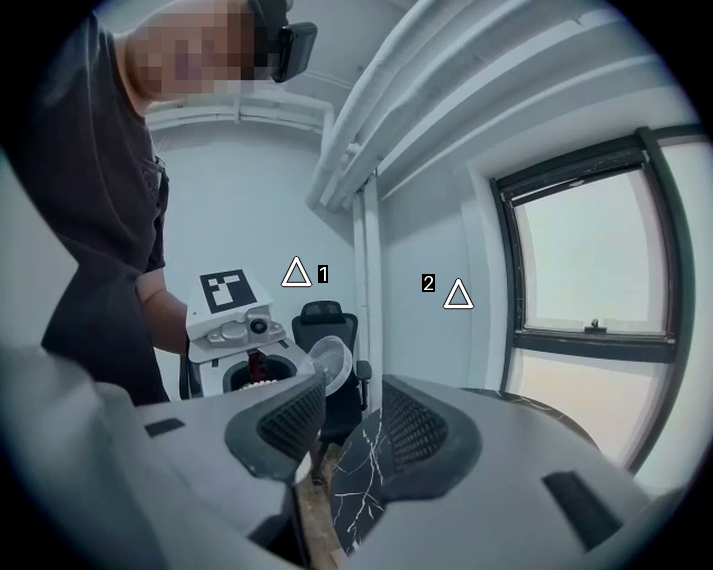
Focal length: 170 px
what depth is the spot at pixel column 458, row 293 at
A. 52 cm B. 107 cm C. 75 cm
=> C
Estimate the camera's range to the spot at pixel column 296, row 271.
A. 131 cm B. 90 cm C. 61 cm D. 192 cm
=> A
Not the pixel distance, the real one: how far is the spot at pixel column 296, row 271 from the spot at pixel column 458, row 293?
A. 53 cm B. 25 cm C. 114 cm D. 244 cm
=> C
